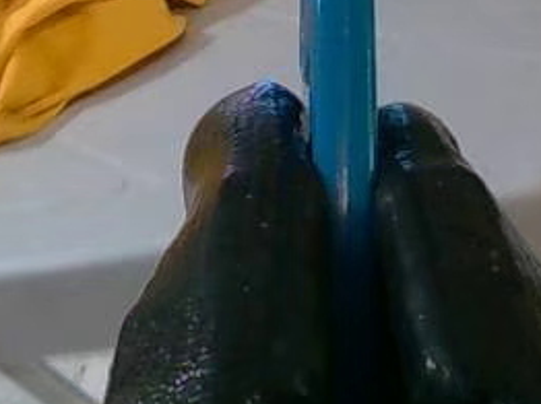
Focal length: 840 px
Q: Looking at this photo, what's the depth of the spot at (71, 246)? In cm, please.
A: 27.3 centimeters
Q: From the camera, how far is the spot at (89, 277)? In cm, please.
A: 27.3 centimeters
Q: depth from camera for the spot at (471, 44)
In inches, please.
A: 11.9 inches
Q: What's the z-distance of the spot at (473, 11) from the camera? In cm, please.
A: 32.4 centimeters
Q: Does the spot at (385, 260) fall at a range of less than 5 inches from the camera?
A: Yes
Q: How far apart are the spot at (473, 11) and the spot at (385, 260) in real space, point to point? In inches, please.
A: 10.8 inches
